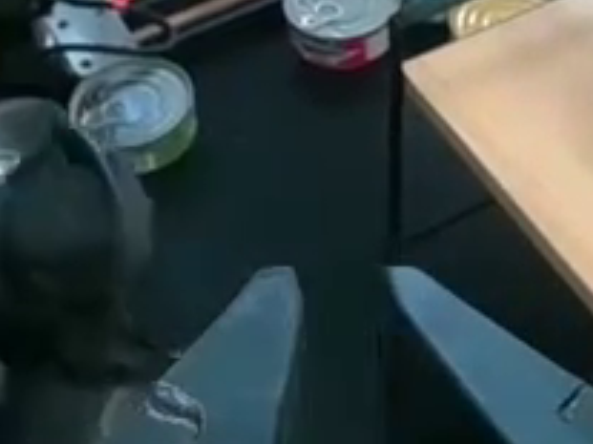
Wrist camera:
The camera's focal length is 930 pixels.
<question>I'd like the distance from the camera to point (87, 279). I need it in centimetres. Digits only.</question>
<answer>38.9</answer>
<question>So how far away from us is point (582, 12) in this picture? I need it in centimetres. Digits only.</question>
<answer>48.5</answer>
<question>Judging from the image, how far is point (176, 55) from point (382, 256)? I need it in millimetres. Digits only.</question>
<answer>244</answer>
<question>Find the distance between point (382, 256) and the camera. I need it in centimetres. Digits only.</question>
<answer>58.5</answer>
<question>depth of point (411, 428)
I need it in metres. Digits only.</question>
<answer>0.091</answer>
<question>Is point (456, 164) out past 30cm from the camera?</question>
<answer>Yes.</answer>
